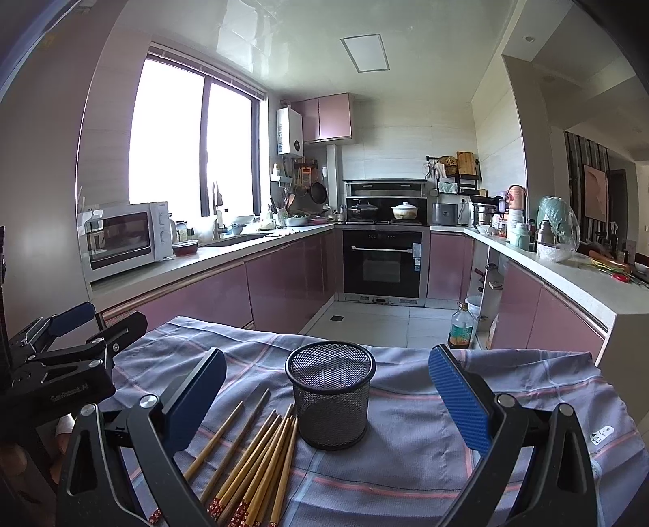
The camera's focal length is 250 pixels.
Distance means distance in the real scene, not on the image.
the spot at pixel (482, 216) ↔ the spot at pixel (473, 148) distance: 1.16 meters.
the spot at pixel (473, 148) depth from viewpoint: 2.13 meters.
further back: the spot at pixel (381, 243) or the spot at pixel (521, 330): The spot at pixel (381, 243).
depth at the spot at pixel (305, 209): 2.67 meters.
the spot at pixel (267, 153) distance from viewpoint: 2.13 meters.
